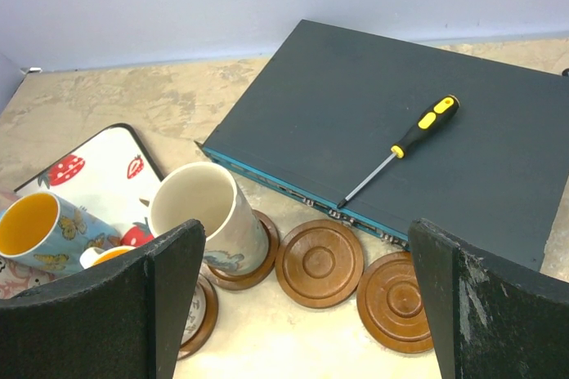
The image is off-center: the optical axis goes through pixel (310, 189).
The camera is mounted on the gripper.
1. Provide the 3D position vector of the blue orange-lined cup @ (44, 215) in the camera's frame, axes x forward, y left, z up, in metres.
[0.440, 0.333, -0.033]
